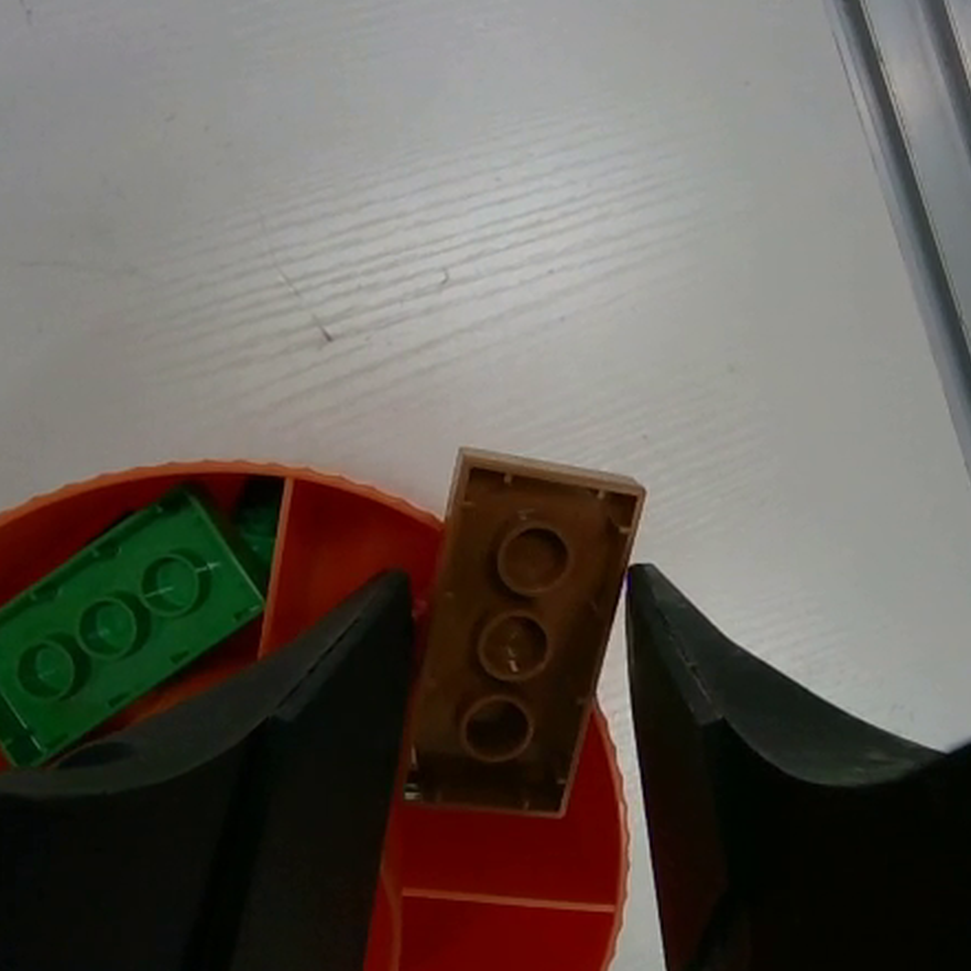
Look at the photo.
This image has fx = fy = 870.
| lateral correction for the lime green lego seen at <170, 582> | left |
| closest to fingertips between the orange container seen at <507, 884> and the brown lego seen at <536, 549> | the brown lego |
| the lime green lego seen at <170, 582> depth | 18 cm |
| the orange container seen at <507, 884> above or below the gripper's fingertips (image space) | below |
